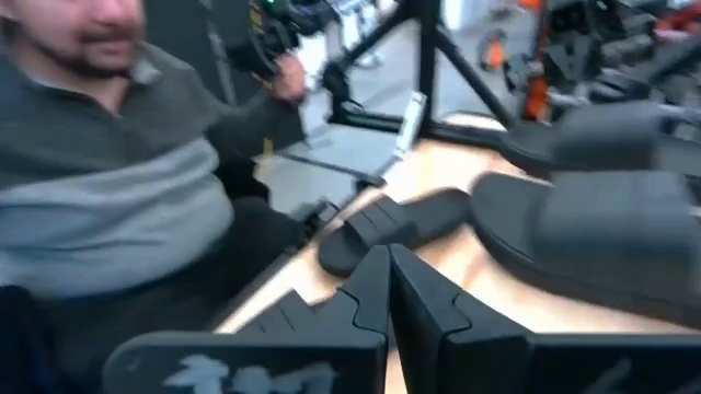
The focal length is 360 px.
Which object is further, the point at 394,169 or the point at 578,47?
the point at 394,169

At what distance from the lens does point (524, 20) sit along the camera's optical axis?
2404 mm

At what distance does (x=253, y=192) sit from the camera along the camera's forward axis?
1.034 metres

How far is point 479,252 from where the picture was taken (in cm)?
49.5

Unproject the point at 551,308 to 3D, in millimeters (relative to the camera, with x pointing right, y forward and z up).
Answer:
(230, 407, -125)

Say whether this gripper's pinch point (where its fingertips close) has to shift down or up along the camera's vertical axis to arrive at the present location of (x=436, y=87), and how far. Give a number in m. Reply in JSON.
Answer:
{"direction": "up", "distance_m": 0.260}

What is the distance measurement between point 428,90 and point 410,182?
0.226m

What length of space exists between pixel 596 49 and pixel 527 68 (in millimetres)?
90

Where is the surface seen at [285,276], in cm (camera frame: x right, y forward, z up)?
(-9.2, 48.8, -10.6)

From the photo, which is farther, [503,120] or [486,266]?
[503,120]

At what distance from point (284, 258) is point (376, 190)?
223mm

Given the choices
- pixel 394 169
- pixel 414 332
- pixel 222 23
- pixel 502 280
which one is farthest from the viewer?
pixel 222 23

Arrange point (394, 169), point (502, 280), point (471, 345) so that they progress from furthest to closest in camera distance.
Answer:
point (394, 169), point (502, 280), point (471, 345)

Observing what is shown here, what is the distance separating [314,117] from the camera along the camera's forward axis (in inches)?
131.72

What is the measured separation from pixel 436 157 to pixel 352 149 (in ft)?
6.509

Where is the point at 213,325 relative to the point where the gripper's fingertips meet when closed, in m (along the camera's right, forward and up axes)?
(-0.178, 0.318, -0.134)

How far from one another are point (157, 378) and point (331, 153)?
2.648 m

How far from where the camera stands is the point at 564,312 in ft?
1.310

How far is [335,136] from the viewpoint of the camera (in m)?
2.937

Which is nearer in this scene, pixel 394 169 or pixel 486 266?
pixel 486 266

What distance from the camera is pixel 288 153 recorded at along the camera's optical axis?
2.725 metres

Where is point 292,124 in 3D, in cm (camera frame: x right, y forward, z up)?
(-46.9, 281.4, 59.5)

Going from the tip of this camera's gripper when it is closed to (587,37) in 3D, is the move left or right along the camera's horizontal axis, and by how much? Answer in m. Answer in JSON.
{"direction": "right", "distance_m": 0.304}

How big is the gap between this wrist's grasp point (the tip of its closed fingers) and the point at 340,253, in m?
0.375

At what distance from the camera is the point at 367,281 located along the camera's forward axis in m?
0.077

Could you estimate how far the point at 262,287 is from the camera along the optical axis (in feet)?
1.557

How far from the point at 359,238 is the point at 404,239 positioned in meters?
0.061
